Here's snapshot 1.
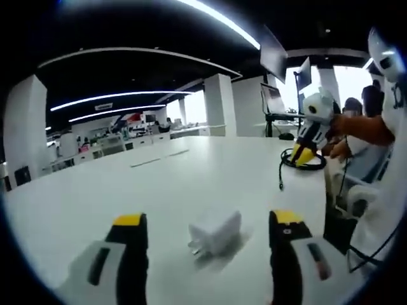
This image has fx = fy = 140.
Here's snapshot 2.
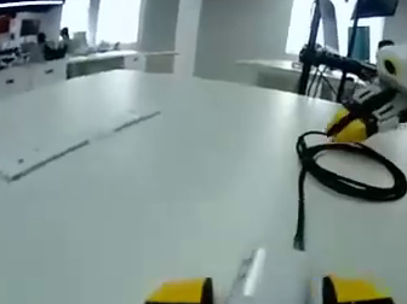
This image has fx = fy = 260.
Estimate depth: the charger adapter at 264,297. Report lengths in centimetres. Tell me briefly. The charger adapter at 264,297 sits 8 cm from the camera.
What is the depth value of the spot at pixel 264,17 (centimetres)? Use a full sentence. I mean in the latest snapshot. Relative to the camera, the spot at pixel 264,17 sits at a depth of 430 cm.
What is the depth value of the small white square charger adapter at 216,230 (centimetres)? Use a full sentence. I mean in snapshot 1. Looking through the camera, the small white square charger adapter at 216,230 is about 11 cm away.
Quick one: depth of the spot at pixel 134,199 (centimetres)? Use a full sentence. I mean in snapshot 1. From the lens, the spot at pixel 134,199 is about 24 cm away.
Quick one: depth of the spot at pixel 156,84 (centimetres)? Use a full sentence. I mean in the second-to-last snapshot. The distance from the camera to the spot at pixel 156,84 is 432 cm.
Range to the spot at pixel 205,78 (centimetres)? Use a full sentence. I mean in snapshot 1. The picture puts the spot at pixel 205,78 at a depth of 465 cm.
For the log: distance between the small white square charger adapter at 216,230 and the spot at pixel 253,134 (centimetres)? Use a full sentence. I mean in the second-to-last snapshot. The distance of the small white square charger adapter at 216,230 from the spot at pixel 253,134 is about 531 cm.
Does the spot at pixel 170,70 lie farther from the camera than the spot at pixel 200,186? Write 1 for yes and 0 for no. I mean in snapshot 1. 1
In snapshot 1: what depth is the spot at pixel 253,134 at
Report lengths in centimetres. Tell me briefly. The spot at pixel 253,134 sits 502 cm from the camera.
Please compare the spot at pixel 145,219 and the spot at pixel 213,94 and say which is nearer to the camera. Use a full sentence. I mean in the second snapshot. Weighing the spot at pixel 145,219 against the spot at pixel 213,94 for camera distance, the nearer is the spot at pixel 145,219.
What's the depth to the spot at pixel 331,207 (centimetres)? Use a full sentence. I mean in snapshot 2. The distance from the camera to the spot at pixel 331,207 is 21 cm.
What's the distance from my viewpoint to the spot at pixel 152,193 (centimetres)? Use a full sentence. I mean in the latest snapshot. The camera sees the spot at pixel 152,193 at a depth of 23 cm.
